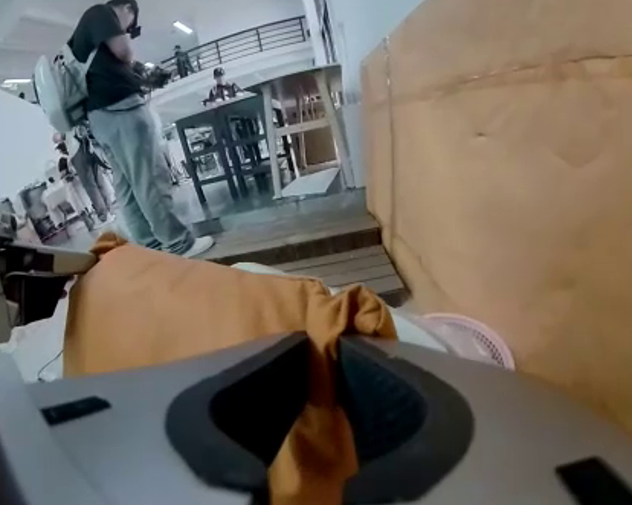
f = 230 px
> What distance is the spot at column 132, row 183 from the camera at? Answer in m.
The depth is 0.93 m.
> What distance is the spot at column 245, row 58 from the camera at? Answer in m.
The depth is 4.81 m.
> What distance is the spot at column 281, row 112 from the camera at? Answer in m.
The depth is 2.07 m.
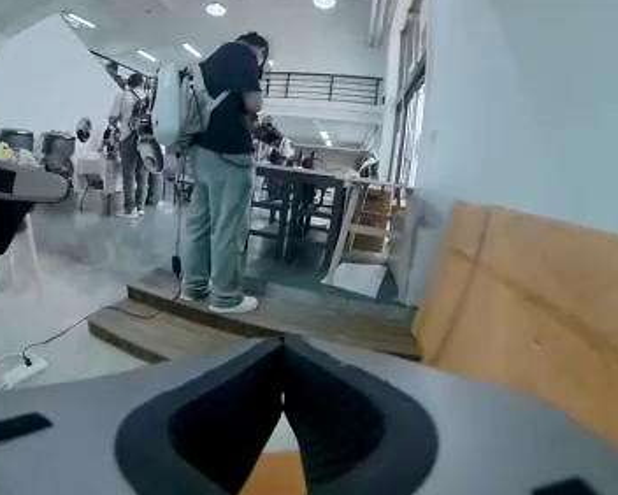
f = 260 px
> What distance is the spot at column 445, row 118 from the camera at? Answer in m.
The depth is 1.76 m.
> What distance is the spot at column 81, row 181 from the camera at? Answer in m.
The depth is 2.55 m.
> What distance is the spot at column 466, row 28 from the camera at? Answer in m.
The depth is 1.27 m.
